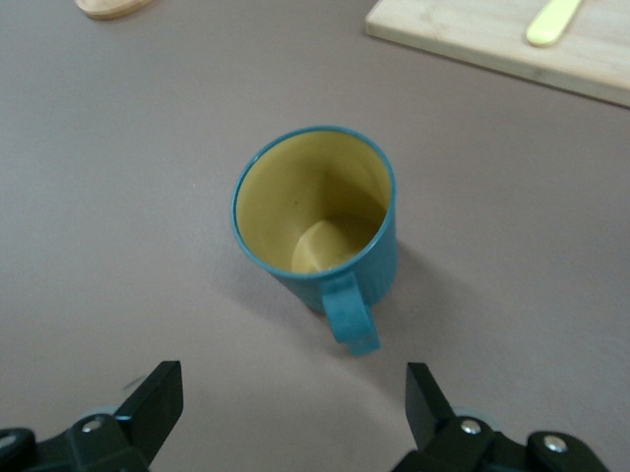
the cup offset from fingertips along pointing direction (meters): 0.094
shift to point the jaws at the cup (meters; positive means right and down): [+0.007, -0.080]
